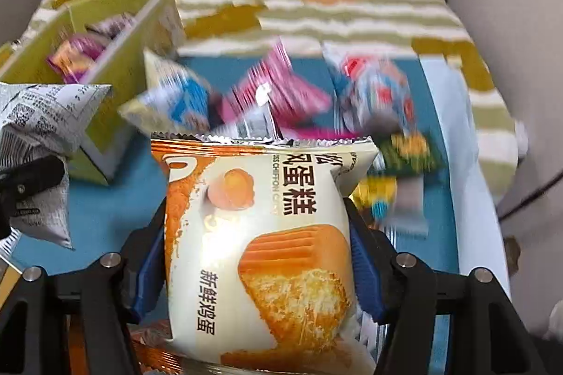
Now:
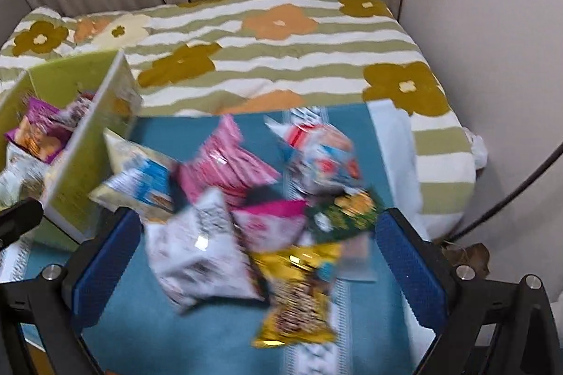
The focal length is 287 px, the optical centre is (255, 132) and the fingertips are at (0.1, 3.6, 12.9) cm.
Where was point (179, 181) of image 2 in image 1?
[218, 110]
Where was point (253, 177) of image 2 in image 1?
[302, 101]
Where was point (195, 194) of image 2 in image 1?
[236, 117]
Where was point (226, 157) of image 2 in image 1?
[274, 79]
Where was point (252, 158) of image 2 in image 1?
[302, 83]
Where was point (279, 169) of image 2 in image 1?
[331, 99]
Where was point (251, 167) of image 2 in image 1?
[301, 92]
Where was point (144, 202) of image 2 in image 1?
[178, 123]
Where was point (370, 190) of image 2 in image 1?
[426, 132]
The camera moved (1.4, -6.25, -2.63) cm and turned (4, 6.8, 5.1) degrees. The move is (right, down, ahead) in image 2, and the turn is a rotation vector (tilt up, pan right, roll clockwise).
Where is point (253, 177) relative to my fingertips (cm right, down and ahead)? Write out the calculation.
Match in image 1: (302, 101)
Lens distortion: small
Corrected for the turn = (302, 101) rotated by (-4, -6.8, -5.1) degrees = (265, 119)
Shift in y = 119 - 177 = -58 px
Pixels from centre = 119 - 132 = -13 px
Depth = (focal length · move down - pixels from centre · move ahead) / shift = (287 · (-6.25) - (-13) · (-2.63)) / (-58) = (-1793.75 - 34.19) / (-58) = -1827.94 / (-58) = 31.5 cm
Right of the camera = (x - centre x) · depth / focal length = (253 - 255) · 31.5 / 287 = -0.2 cm
Down from the camera = (y - centre y) · depth / focal length = (177 - 132) · 31.5 / 287 = 4.9 cm
From the fingertips = (right, down, depth) - fingertips = (-0.2, 4.9, 31.5) - (0.1, 3.6, 12.9) = (-0.3, 1.3, 18.6) cm
Is that point where the fingertips would close? no
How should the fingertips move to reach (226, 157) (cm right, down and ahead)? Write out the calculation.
Match in image 1: (274, 79)
Lens distortion: small
Corrected for the turn = (274, 79) rotated by (-4, -6.8, -5.1) degrees = (236, 100)
Shift in y = 100 - 157 = -57 px
Pixels from centre = 100 - 132 = -32 px
Depth = (focal length · move down - pixels from centre · move ahead) / shift = (287 · (-6.25) - (-32) · (-2.63)) / (-57) = (-1793.75 - 84.16) / (-57) = -1877.91 / (-57) = 32.9 cm
Right of the camera = (x - centre x) · depth / focal length = (226 - 255) · 32.9 / 287 = -3.3 cm
Down from the camera = (y - centre y) · depth / focal length = (157 - 132) · 32.9 / 287 = 2.9 cm
From the fingertips = (right, down, depth) - fingertips = (-3.3, 2.9, 32.9) - (0.1, 3.6, 12.9) = (-3.4, -0.7, 20.0) cm
Is that point where the fingertips would close? no
